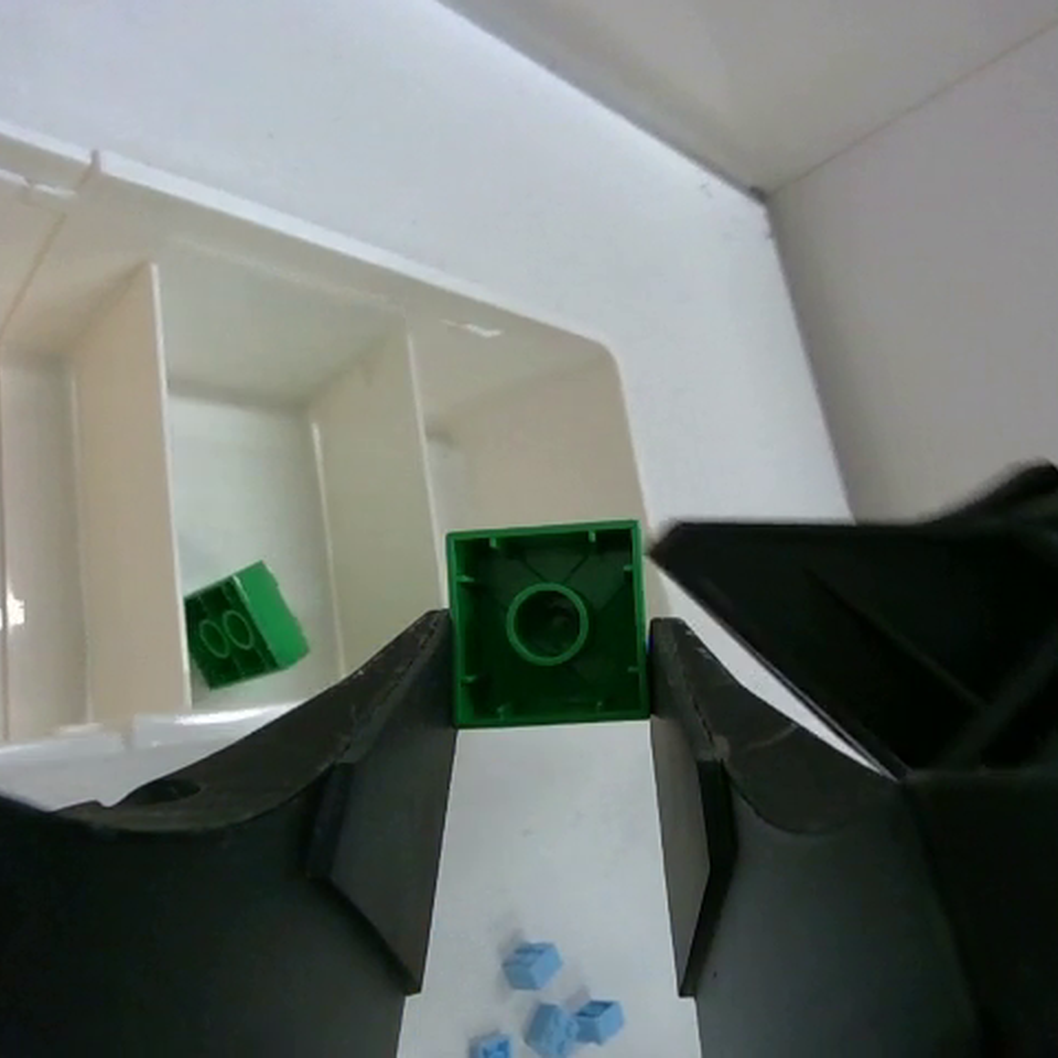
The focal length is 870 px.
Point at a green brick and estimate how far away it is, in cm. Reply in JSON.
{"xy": [545, 596], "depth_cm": 14.4}
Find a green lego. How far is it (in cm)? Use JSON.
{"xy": [241, 627], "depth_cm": 26.3}
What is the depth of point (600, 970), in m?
0.374
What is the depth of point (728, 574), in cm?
20.3
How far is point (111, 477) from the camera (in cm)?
24.4
